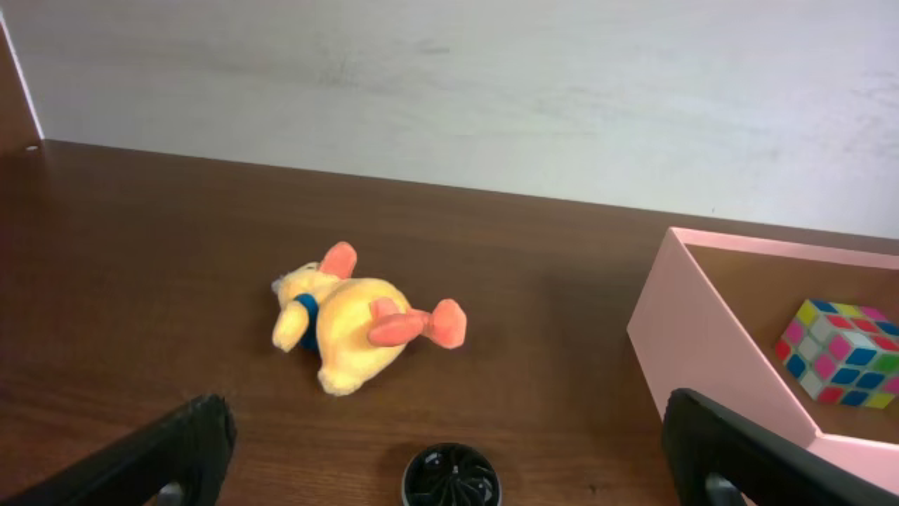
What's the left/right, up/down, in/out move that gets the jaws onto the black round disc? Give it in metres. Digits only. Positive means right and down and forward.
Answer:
0.003, 0.139, 0.092
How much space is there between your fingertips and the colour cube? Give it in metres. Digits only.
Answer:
0.369
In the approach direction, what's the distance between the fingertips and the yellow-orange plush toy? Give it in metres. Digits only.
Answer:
0.175
